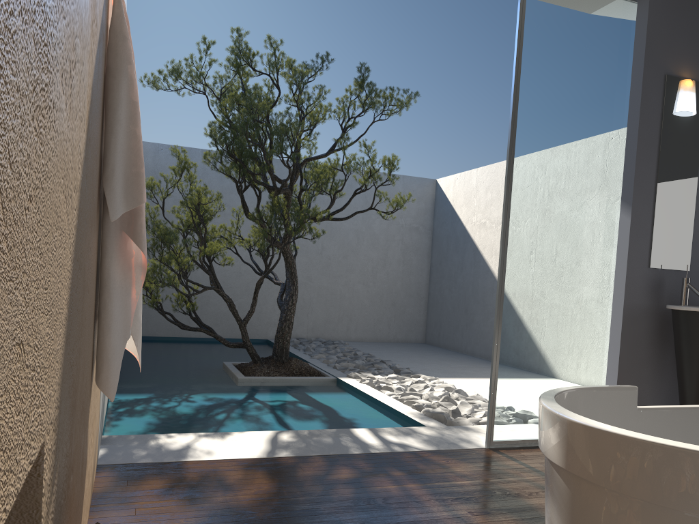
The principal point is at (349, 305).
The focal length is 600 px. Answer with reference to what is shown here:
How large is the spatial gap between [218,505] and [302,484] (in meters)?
0.47

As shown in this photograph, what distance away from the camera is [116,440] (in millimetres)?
3485

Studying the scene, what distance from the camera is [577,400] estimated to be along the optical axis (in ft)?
6.27

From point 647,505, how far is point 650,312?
122 inches

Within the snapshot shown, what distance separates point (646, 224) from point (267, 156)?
124 inches

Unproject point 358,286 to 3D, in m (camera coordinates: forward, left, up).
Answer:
(9.73, -0.15, 0.32)

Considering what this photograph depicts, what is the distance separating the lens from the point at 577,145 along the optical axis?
3.91m

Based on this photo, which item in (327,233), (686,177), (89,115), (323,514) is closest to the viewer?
(89,115)

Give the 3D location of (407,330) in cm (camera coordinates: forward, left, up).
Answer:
(1009, -97, -41)

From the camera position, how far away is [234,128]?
17.2 ft

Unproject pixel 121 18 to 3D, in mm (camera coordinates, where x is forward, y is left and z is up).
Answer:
(2115, 800, 1006)

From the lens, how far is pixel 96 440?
2820 millimetres

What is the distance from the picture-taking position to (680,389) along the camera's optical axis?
149 inches

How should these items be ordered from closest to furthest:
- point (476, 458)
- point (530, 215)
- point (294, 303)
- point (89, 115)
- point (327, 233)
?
point (89, 115), point (476, 458), point (530, 215), point (294, 303), point (327, 233)

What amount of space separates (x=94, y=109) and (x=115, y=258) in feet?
2.15

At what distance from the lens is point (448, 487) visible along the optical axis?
3.03m

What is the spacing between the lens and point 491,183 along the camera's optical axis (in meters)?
8.52

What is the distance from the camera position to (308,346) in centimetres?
810

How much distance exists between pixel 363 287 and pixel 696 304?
598 cm

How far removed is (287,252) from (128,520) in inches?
165

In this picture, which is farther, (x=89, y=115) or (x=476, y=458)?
(x=476, y=458)

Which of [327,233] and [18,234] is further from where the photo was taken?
[327,233]
